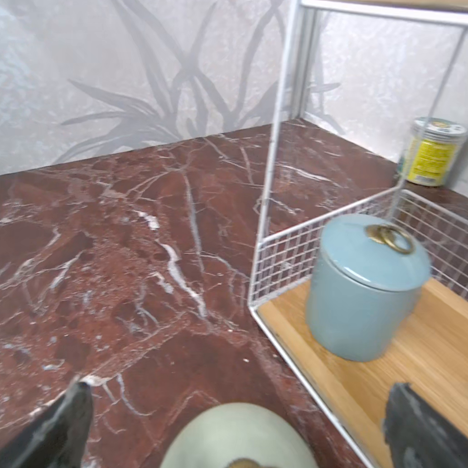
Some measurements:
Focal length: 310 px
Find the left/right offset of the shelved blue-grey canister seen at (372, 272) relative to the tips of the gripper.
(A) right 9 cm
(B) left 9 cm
A
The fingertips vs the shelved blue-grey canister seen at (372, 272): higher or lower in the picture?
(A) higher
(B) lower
B
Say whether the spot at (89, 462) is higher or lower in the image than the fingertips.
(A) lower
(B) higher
A
